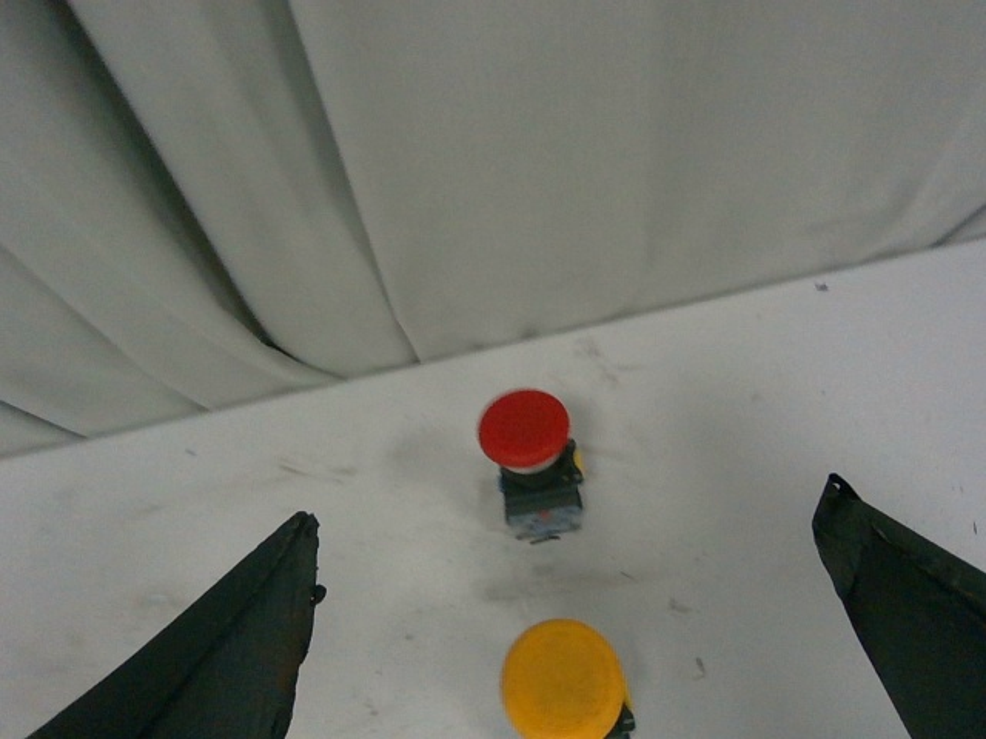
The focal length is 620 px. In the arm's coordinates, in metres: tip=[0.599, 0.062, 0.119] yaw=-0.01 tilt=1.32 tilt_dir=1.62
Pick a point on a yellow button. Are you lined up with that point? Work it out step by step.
Yellow button: at (564, 675)
Going straight down, the gripper lands at: (597, 719)
Offset right in the image ≈ -0.009 m
Offset up in the image ≈ 0.013 m
Image right, in the arm's axes = (cos(yaw), sin(yaw)) = (cos(-0.01), sin(-0.01)) = (1.000, -0.010)
Image up, in the arm's axes = (-sin(yaw), cos(yaw)) = (0.010, 1.000)
Move = offset right · image right + offset up · image up = -0.009 · (1.000, -0.010) + 0.013 · (0.010, 1.000) = (-0.009, 0.013) m
Goal = tip + move = (0.599, 0.062) + (-0.009, 0.013) = (0.590, 0.075) m
Distance to move = √((-0.009)² + 0.013²) = 0.016 m
Lined up (within 0.02 m)? 0.016 < 0.02, so yes
